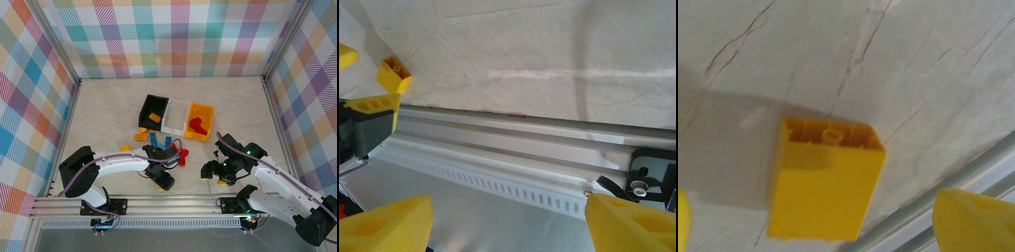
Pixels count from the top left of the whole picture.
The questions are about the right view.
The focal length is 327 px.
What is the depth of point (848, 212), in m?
0.107
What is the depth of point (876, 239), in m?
0.137
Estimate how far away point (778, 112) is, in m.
0.105
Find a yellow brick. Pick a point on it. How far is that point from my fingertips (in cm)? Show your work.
Where the fingertips would meet: pixel (811, 206), depth: about 9.3 cm
Yellow brick: pixel (822, 179), depth: about 10.0 cm
Forward = object depth - fingertip depth = 10.0 - 9.3 = 0.7 cm
Right of the fingertips: about 0.3 cm
Down from the fingertips: about -0.6 cm
Total distance = sqrt(forward^2 + right^2 + down^2) = sqrt(0.7^2 + 0.3^2 + (-0.6)^2) = 1.0 cm
